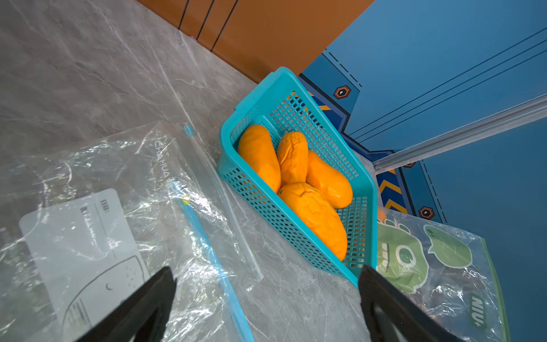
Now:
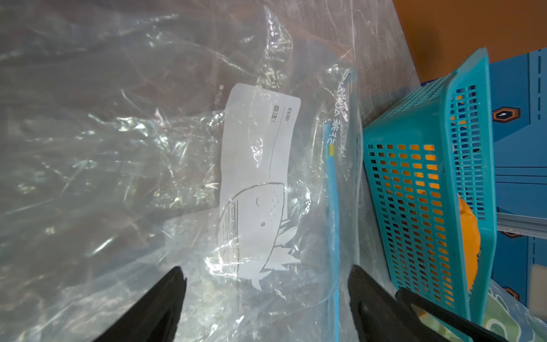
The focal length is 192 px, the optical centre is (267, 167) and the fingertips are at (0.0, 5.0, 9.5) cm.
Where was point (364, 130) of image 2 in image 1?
[217, 166]
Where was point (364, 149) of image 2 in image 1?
[224, 178]
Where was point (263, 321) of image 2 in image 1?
out of view
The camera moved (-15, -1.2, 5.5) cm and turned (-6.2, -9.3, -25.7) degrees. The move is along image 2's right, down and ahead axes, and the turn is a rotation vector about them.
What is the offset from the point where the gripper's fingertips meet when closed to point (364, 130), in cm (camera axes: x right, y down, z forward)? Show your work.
In image 1: (217, 166)
Lens distortion: small
Corrected for the turn = (217, 166) rotated by (6.2, 9.3, 25.7) degrees = (258, 132)
Disparity in x = 258 - 364 = -106 px
Pixels from centre = 258 - 267 = -9 px
Depth = (focal length * move right - pixels from centre * move ahead) / disparity = (192 * (-15) - (-9) * 5.5) / (-106) = (-2880 - (-49.5)) / (-106) = -2830.5 / (-106) = 26.7 cm
Right of the camera ~ 13.5 cm
Down from the camera ~ -4.8 cm
From the fingertips = (right, down, depth) - fingertips = (13.5, -4.8, 26.7) - (0.0, 5.0, 9.5) = (13.5, -9.8, 17.2) cm
Between the fingers? no
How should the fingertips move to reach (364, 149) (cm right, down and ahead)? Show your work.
In image 1: (224, 178)
Lens distortion: small
Corrected for the turn = (224, 178) rotated by (6.2, 9.3, 25.7) degrees = (259, 145)
Disparity in x = 259 - 364 = -105 px
Pixels from centre = 259 - 267 = -8 px
Depth = (focal length * move right - pixels from centre * move ahead) / disparity = (192 * (-15) - (-8) * 5.5) / (-105) = (-2880 - (-44)) / (-105) = -2836 / (-105) = 27.0 cm
Right of the camera = (x - centre x) * depth / focal length = (364 - 267) * 27.0 / 192 = 13.6 cm
Down from the camera = (y - centre y) * depth / focal length = (149 - 167) * 27.0 / 192 = -2.5 cm
From the fingertips = (right, down, depth) - fingertips = (13.6, -2.5, 27.0) - (0.0, 5.0, 9.5) = (13.6, -7.5, 17.5) cm
Between the fingers? no
